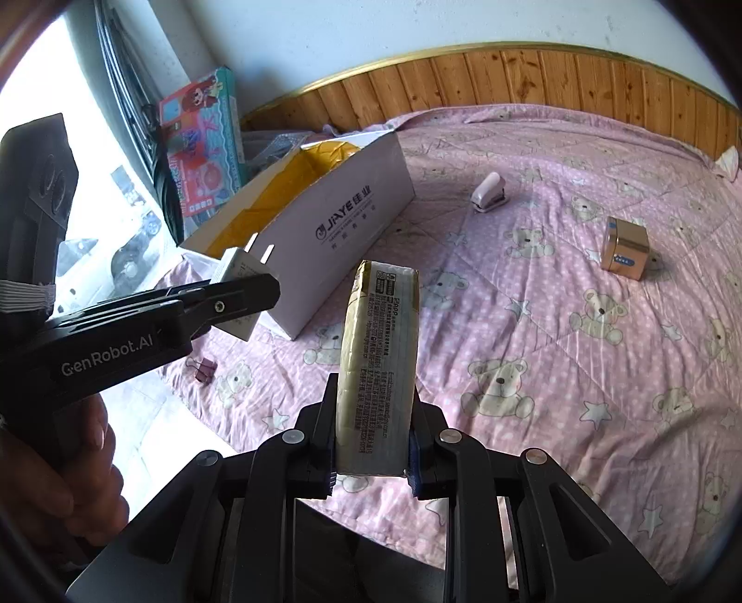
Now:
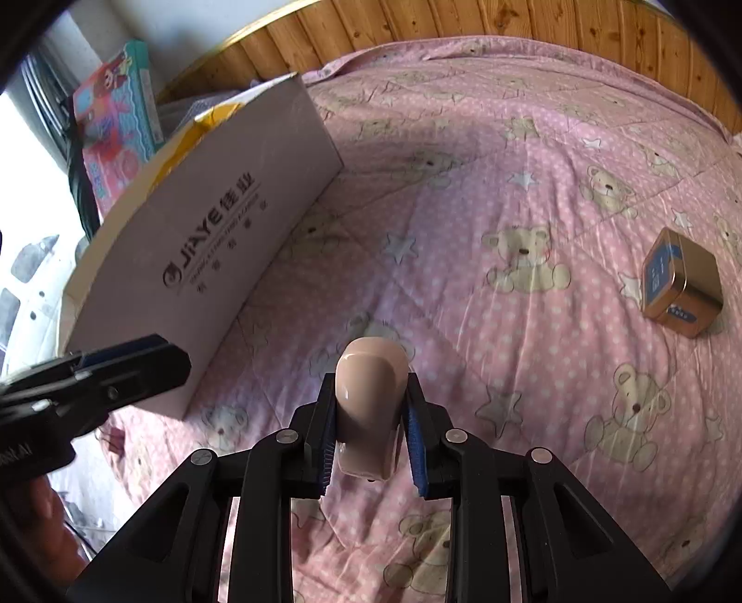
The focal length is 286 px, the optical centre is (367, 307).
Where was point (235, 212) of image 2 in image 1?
[359, 207]
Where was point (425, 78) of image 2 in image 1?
[467, 138]
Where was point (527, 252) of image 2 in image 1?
[529, 240]
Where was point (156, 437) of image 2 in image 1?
[262, 356]
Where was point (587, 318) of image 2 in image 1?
[564, 269]
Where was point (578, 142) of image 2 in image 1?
[568, 182]
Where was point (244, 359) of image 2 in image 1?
hidden
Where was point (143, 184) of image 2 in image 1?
[259, 186]
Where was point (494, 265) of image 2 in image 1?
[510, 246]
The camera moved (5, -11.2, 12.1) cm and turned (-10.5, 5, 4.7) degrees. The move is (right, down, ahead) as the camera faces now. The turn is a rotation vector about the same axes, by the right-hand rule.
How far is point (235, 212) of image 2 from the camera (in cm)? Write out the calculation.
Match in image 1: (359, 207)
Lens distortion: too large to triangulate
Estimated depth ≈ 19.7 cm
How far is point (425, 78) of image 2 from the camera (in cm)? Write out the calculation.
Match in image 1: (467, 138)
Lens distortion: too large to triangulate
Estimated depth ≈ 35.0 cm
